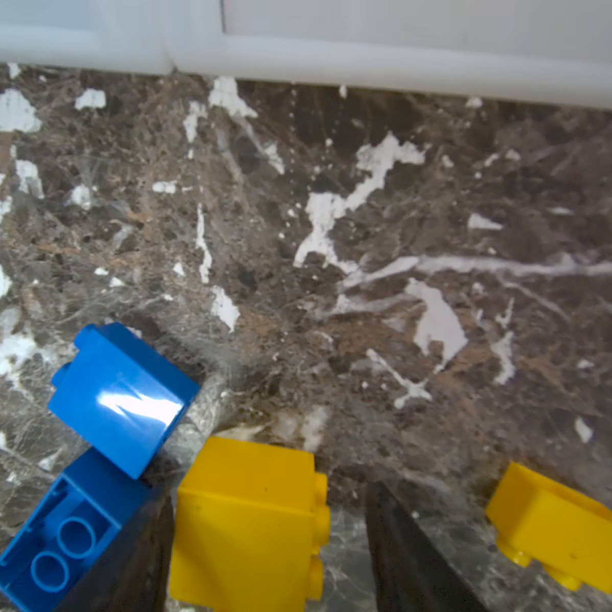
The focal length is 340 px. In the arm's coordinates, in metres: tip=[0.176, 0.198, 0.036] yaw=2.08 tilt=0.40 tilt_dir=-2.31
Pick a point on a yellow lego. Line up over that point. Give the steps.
Yellow lego: pixel (245, 524)
Spot straight below the gripper: (264, 502)
Error right in the picture ≈ -0.005 m
Error up in the picture ≈ -0.004 m
Picture right, in the arm's axes = (cos(yaw), sin(yaw)) = (cos(2.08), sin(2.08)) = (-0.487, 0.873)
Picture up, in the arm's axes = (-sin(yaw), cos(yaw)) = (-0.873, -0.487)
Move = error right × picture right + error up × picture up = -0.005 × (-0.487, 0.873) + (-0.004) × (-0.873, -0.487) = (0.006, -0.002) m
New position = tip + move = (0.176, 0.198) + (0.006, -0.002) = (0.182, 0.196) m
Distance to move = √(0.006² + (-0.002)²) = 0.006 m
Lined up before moving (within 0.02 m)? 0.006 < 0.02, so yes
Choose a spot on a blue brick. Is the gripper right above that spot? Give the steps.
Blue brick: pixel (125, 404)
Spot straight below the gripper: (264, 502)
Error right in the picture ≈ -0.047 m
Error up in the picture ≈ 0.019 m
Picture right, in the arm's axes = (cos(yaw), sin(yaw)) = (cos(2.08), sin(2.08)) = (-0.487, 0.873)
Picture up, in the arm's axes = (-sin(yaw), cos(yaw)) = (-0.873, -0.487)
Move = error right × picture right + error up × picture up = -0.047 × (-0.487, 0.873) + 0.019 × (-0.873, -0.487) = (0.006, -0.050) m
New position = tip + move = (0.176, 0.198) + (0.006, -0.050) = (0.182, 0.148) m
Distance to move = √(0.006² + (-0.050)²) = 0.050 m
Lined up (within 0.02 m)? 0.050 ≥ 0.02, so no
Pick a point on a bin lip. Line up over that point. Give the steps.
Bin lip: pixel (416, 57)
Spot straight below the gripper: (264, 502)
Error right in the picture ≈ 0.034 m
Error up in the picture ≈ 0.102 m
Picture right, in the arm's axes = (cos(yaw), sin(yaw)) = (cos(2.08), sin(2.08)) = (-0.487, 0.873)
Picture up, in the arm's axes = (-sin(yaw), cos(yaw)) = (-0.873, -0.487)
Move = error right × picture right + error up × picture up = 0.034 × (-0.487, 0.873) + 0.102 × (-0.873, -0.487) = (-0.106, -0.020) m
New position = tip + move = (0.176, 0.198) + (-0.106, -0.020) = (0.070, 0.178) m
Distance to move = √((-0.106)² + (-0.020)²) = 0.108 m
Lined up before moving (within 0.02 m)? 0.108 ≥ 0.02, so no
